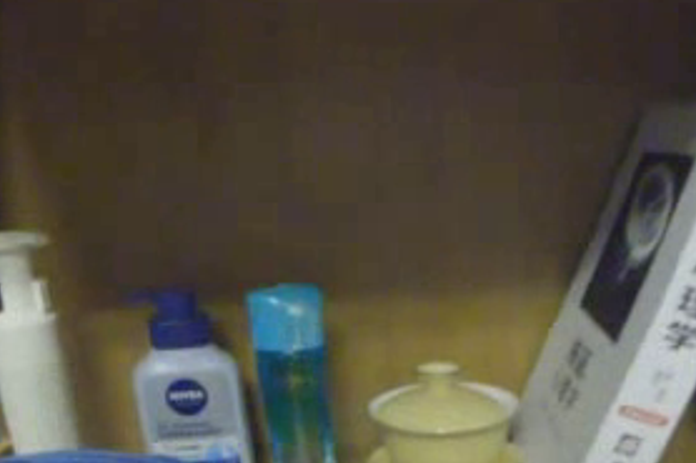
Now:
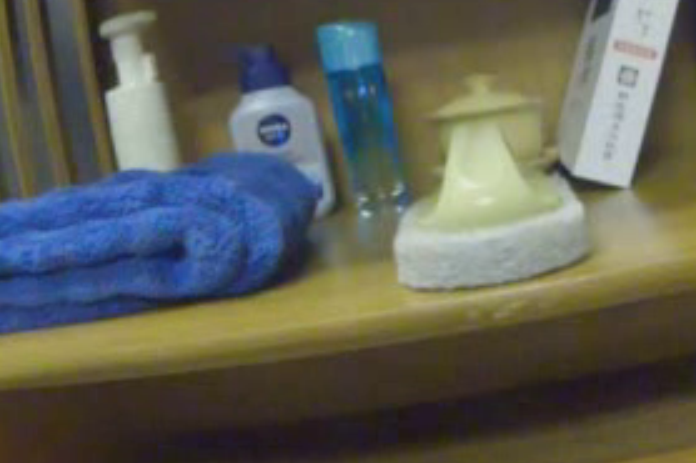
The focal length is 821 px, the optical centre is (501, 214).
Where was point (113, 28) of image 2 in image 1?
out of view
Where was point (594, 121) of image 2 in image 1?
out of view
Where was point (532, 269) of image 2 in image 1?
out of view
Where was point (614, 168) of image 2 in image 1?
out of view
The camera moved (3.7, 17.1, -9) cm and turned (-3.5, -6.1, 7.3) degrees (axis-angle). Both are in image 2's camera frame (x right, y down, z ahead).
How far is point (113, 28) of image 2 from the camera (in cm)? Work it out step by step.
Match in image 1: out of view, so can't triangulate
Estimated depth ≈ 51.5 cm
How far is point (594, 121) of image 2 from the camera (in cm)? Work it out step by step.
Match in image 1: out of view, so can't triangulate
Estimated depth ≈ 44.7 cm
